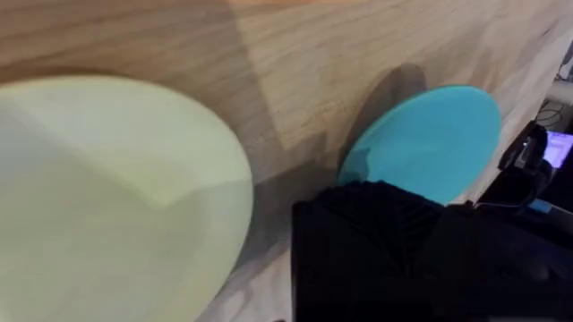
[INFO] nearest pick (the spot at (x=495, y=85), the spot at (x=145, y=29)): the spot at (x=145, y=29)
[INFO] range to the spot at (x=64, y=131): 78 mm
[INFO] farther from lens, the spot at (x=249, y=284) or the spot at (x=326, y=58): the spot at (x=249, y=284)
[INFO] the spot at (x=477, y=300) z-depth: 102 mm
